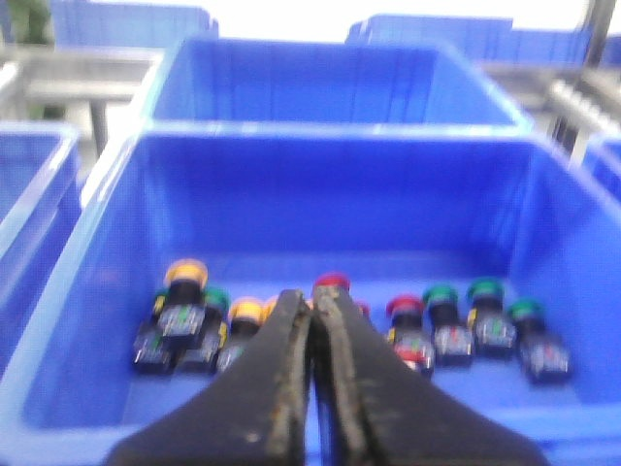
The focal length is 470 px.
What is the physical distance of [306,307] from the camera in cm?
11.0

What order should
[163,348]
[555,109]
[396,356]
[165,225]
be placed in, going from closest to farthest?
[396,356], [163,348], [165,225], [555,109]

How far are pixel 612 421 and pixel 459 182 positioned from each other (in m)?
0.31

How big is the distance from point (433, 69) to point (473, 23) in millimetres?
832

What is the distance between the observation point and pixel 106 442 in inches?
8.57

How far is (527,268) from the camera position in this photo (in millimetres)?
517

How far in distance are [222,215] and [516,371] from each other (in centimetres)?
33.4

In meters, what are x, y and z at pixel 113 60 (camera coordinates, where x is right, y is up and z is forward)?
(-0.440, 0.335, 1.065)

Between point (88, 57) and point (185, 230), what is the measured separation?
730 millimetres

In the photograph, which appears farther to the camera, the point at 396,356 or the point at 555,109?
the point at 555,109

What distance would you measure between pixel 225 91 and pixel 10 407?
2.033 ft

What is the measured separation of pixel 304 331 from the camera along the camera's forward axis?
99mm

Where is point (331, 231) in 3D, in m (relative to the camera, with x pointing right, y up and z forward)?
(0.023, -0.023, 0.549)

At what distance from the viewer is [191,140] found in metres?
0.47

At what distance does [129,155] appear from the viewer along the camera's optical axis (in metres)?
0.43

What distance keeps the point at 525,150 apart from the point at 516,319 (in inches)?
6.84

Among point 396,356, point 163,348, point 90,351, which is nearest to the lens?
point 396,356

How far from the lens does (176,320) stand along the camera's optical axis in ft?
1.33

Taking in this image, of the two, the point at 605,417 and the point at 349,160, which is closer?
the point at 605,417

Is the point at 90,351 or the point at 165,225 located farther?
the point at 165,225

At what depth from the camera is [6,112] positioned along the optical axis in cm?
100.4

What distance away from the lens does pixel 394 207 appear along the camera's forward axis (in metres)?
0.54

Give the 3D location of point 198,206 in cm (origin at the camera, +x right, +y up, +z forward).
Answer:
(-12.1, 0.6, 51.2)
